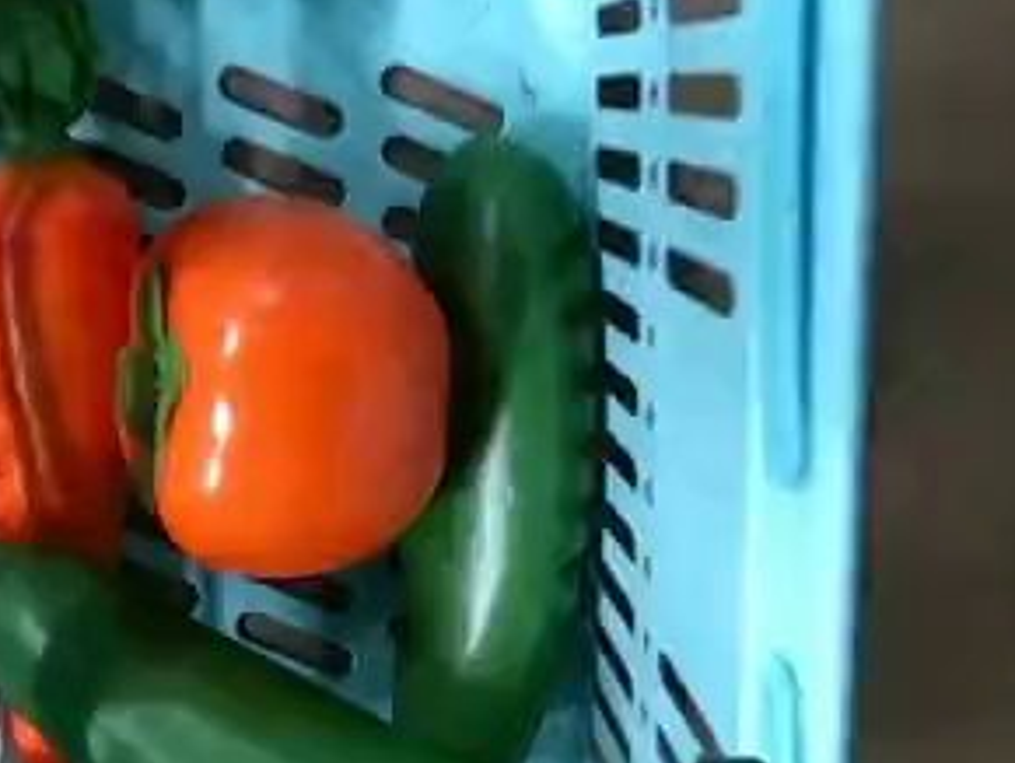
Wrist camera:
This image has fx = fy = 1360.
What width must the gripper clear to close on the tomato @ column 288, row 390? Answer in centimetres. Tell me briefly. For the tomato @ column 288, row 390, the width is 7.5 centimetres.
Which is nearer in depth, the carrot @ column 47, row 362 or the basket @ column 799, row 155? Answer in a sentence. Looking at the carrot @ column 47, row 362 and the basket @ column 799, row 155, what sits nearer the lens is the basket.
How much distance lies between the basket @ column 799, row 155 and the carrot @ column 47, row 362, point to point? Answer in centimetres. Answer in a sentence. The actual distance between the basket @ column 799, row 155 and the carrot @ column 47, row 362 is close to 18.7 centimetres.
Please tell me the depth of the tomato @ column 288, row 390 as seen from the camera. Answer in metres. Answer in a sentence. Seen from the camera, the tomato @ column 288, row 390 lies at a depth of 0.273 metres.
